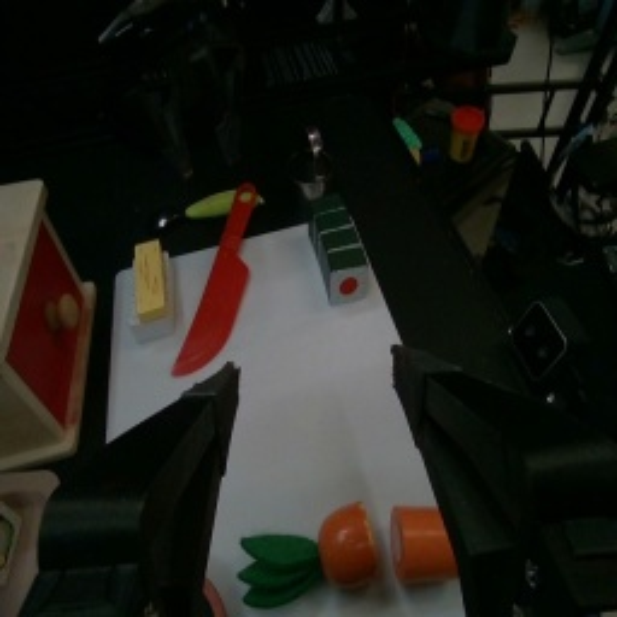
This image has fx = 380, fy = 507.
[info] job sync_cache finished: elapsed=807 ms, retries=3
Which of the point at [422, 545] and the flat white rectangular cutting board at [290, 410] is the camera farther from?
the flat white rectangular cutting board

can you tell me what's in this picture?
a dim view past two dark gripper fingers of a white board on a black surface, with a red toy knife and some toy food pieces on it.

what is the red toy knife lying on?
a white board

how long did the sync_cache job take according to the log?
it took 807 ms.

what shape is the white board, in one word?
rectangular

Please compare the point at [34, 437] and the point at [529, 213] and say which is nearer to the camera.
the point at [34, 437]

